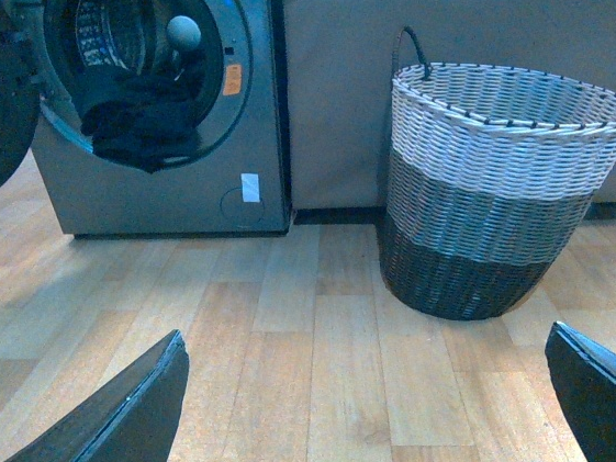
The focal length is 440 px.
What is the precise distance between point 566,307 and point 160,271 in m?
0.929

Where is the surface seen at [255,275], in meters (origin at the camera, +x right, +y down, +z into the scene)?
(-0.126, 0.109, 1.055)

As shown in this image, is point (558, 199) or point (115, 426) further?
point (558, 199)

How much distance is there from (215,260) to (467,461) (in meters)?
0.721

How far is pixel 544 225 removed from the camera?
2.462 feet

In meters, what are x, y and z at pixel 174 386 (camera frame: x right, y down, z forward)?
(-0.029, 0.033, 0.093)

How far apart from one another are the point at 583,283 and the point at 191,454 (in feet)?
2.946

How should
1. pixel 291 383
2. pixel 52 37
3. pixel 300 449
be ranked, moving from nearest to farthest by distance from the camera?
pixel 300 449 → pixel 291 383 → pixel 52 37

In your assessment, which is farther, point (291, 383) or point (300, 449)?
point (291, 383)

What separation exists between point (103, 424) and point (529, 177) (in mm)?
754

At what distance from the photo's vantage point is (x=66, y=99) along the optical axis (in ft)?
3.220

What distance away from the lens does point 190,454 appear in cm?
65.0

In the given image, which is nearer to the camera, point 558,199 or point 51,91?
point 558,199

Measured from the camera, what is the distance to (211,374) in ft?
2.604

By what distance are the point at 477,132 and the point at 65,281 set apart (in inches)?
38.22

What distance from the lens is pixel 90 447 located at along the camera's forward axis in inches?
2.67

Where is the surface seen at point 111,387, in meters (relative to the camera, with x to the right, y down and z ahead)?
(-0.036, 0.029, 0.081)

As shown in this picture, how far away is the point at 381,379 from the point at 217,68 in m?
0.720

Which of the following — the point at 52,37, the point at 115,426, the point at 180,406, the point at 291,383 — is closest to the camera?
the point at 115,426

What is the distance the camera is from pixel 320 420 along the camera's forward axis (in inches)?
27.55

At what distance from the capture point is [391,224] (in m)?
0.918

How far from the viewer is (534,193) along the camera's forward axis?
71.4 cm

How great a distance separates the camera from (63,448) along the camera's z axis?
0.067 meters
